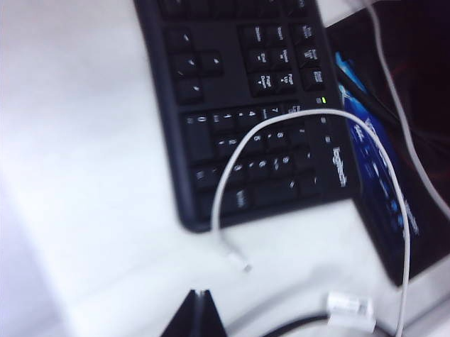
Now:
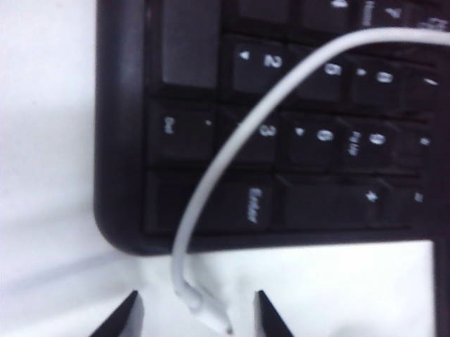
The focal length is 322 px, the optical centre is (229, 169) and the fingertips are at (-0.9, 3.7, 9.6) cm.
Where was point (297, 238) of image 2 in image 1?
[265, 209]
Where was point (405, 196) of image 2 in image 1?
[310, 180]
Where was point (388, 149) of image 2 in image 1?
[293, 162]
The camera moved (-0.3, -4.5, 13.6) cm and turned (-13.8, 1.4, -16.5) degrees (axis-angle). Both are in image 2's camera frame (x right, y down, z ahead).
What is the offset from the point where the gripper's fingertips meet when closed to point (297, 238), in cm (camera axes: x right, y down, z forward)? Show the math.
In image 1: (265, 209)
Lens distortion: small
Without the rotation = (265, 209) rotated by (13.8, -1.4, 16.5) degrees = (255, 140)
Disparity in y = 140 - 238 = -98 px
Pixels from centre = 140 - 169 = -29 px
Depth = (focal length × move down - pixels from centre × move ahead) / disparity = (322 × (-4.5) - (-29) × 13.6) / (-98) = (-1449 - (-394.4)) / (-98) = -1054.6 / (-98) = 10.8 cm
Right of the camera = (x - centre x) × depth / focal length = (297 - 229) × 10.8 / 322 = 2.3 cm
Down from the camera = (y - centre y) × depth / focal length = (238 - 169) × 10.8 / 322 = 2.3 cm
From the fingertips = (right, down, depth) - fingertips = (2.3, 2.3, 10.8) - (-0.9, 3.7, 9.6) = (3.2, -1.4, 1.2) cm
Between the fingers? no
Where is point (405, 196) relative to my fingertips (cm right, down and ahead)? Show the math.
In image 1: (310, 180)
Lens distortion: small
Without the rotation = (310, 180) rotated by (13.8, -1.4, 16.5) degrees = (307, 125)
Disparity in x = 307 - 405 = -98 px
Pixels from centre = 307 - 229 = 78 px
Depth = (focal length × move right - pixels from centre × move ahead) / disparity = (322 × (-0.3) - 78 × 13.6) / (-98) = (-96.6 - 1060.8) / (-98) = -1157.4 / (-98) = 11.8 cm
Right of the camera = (x - centre x) × depth / focal length = (405 - 229) × 11.8 / 322 = 6.4 cm
Down from the camera = (y - centre y) × depth / focal length = (196 - 169) × 11.8 / 322 = 1.0 cm
From the fingertips = (right, down, depth) - fingertips = (6.4, 1.0, 11.8) - (-0.9, 3.7, 9.6) = (7.3, -2.7, 2.2) cm
Between the fingers? no
